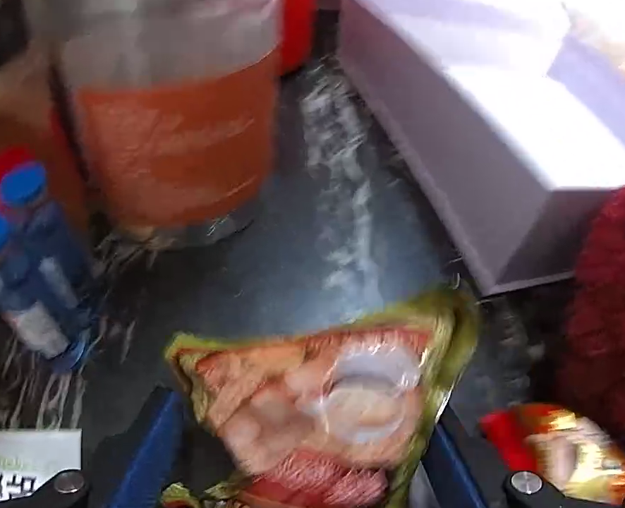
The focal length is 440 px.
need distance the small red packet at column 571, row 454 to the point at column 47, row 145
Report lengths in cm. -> 18.7 centimeters.
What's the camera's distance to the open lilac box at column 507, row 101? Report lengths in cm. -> 29.0 centimeters.
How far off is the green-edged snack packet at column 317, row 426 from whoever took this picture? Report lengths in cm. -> 8.5 centimeters.
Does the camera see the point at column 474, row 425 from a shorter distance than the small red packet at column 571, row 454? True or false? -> False.
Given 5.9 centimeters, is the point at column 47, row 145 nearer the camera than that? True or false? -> False.
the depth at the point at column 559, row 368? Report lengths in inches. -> 5.2 inches.
